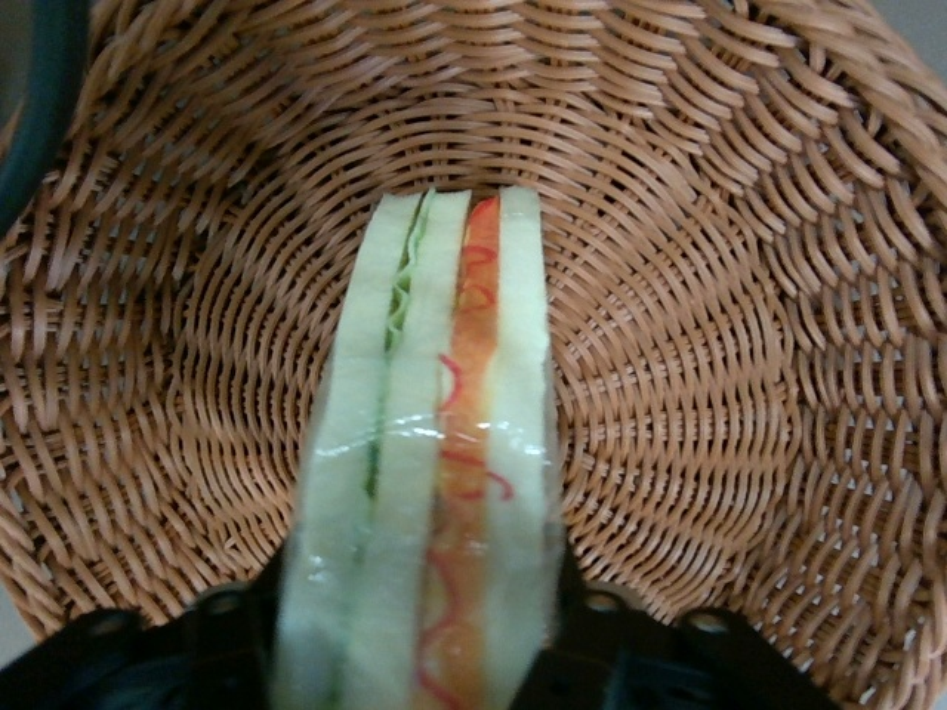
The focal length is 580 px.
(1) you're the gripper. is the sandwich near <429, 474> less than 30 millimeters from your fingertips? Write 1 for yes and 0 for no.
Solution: 0
